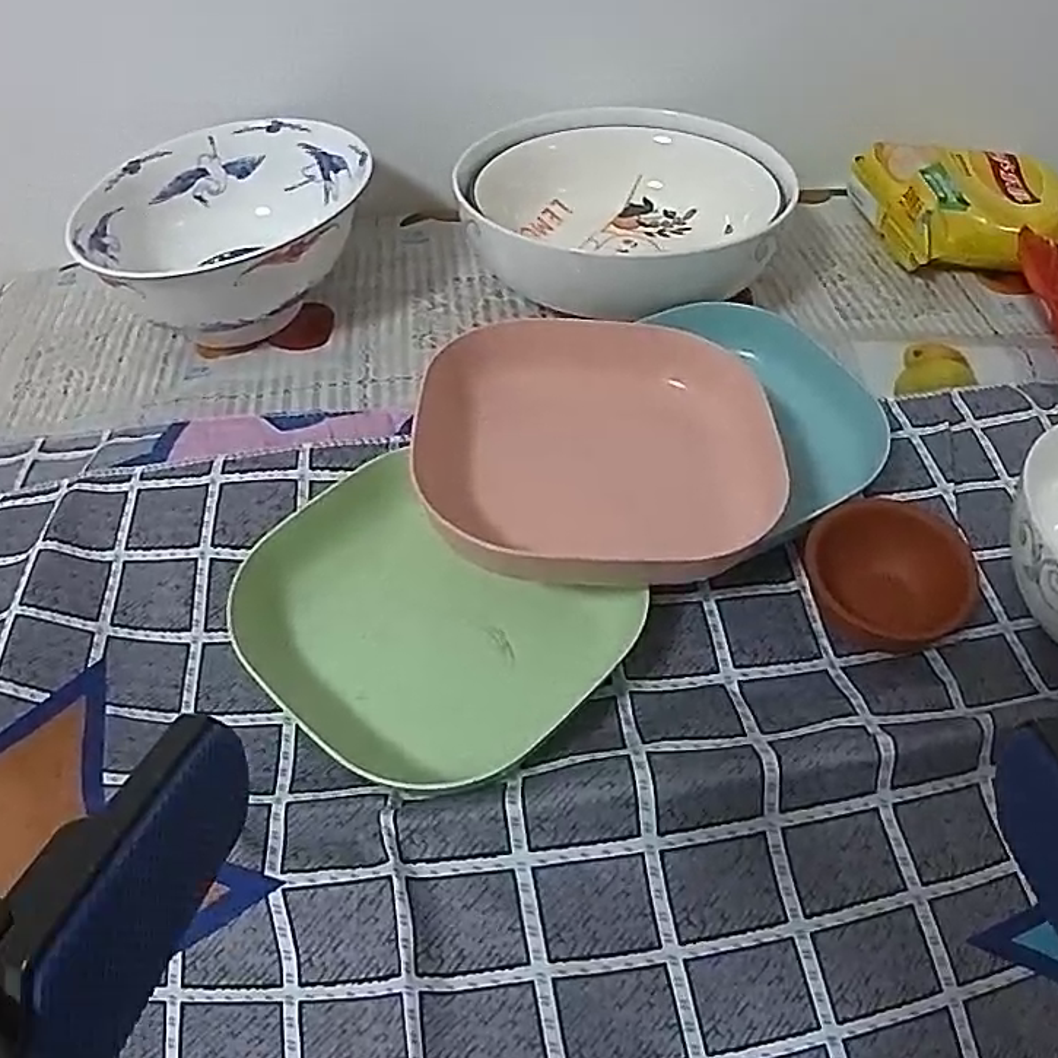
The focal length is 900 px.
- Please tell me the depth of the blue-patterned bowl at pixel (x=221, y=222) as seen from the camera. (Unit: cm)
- Roughly 51.9 centimeters
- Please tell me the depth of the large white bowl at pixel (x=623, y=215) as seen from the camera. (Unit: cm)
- Roughly 56.6 centimeters
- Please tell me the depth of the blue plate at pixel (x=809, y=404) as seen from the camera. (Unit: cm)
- Roughly 43.5 centimeters
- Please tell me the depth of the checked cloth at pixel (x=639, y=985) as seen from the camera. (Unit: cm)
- Roughly 25.2 centimeters
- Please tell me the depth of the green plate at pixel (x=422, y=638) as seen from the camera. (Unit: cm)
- Roughly 34.4 centimeters
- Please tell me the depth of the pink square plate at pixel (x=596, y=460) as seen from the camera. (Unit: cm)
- Roughly 37.4 centimeters
